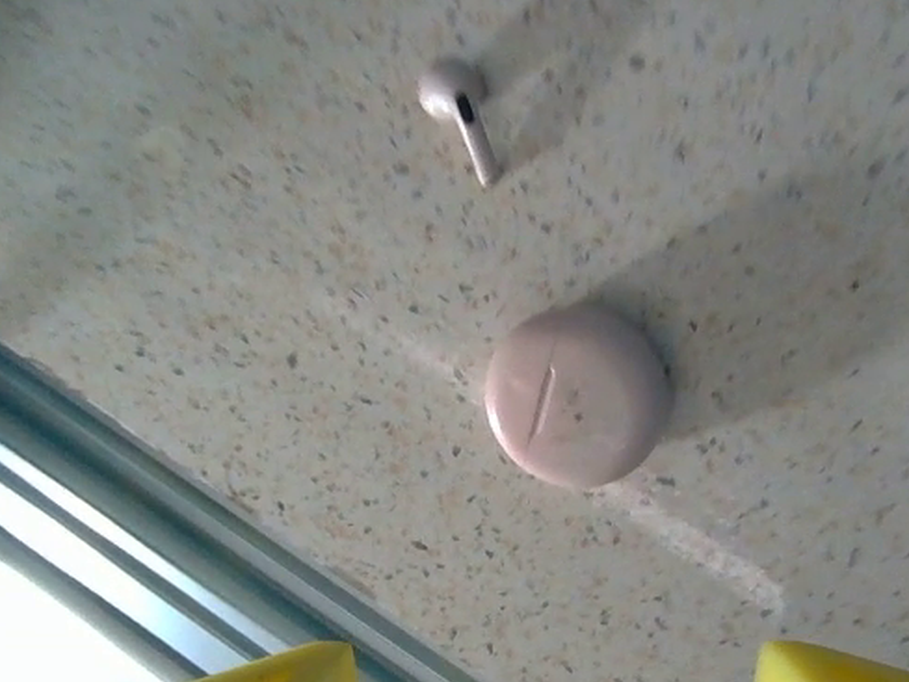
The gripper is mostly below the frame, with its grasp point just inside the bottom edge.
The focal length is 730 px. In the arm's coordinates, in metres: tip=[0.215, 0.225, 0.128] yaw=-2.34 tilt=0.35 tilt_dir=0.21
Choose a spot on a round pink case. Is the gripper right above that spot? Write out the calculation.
Round pink case: pixel (575, 398)
Going straight down, the gripper lands at: (671, 432)
Error right in the image ≈ -0.023 m
Error up in the image ≈ 0.011 m
Image right, in the arm's axes = (cos(yaw), sin(yaw)) = (cos(-2.34), sin(-2.34)) = (-0.696, -0.718)
Image up, in the arm's axes = (-sin(yaw), cos(yaw)) = (0.718, -0.696)
Move = error right · image right + error up · image up = -0.023 · (-0.696, -0.718) + 0.011 · (0.718, -0.696) = (0.024, 0.009) m
Goal = tip + move = (0.215, 0.225) + (0.024, 0.009) = (0.239, 0.234) m
Distance to move = √(0.024² + 0.009²) = 0.026 m
Lined up (within 0.02 m)? 0.026 ≥ 0.02, so no
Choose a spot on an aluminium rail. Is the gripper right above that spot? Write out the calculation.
Aluminium rail: pixel (227, 586)
Going straight down, the gripper lands at: (671, 432)
Error right in the image ≈ -0.167 m
Error up in the image ≈ -0.079 m
Image right, in the arm's axes = (cos(yaw), sin(yaw)) = (cos(-2.34), sin(-2.34)) = (-0.696, -0.718)
Image up, in the arm's axes = (-sin(yaw), cos(yaw)) = (0.718, -0.696)
Move = error right · image right + error up · image up = -0.167 · (-0.696, -0.718) + (-0.079) · (0.718, -0.696) = (0.060, 0.175) m
Goal = tip + move = (0.215, 0.225) + (0.060, 0.175) = (0.275, 0.400) m
Distance to move = √(0.060² + 0.175²) = 0.185 m
Lined up (within 0.02 m)? 0.185 ≥ 0.02, so no
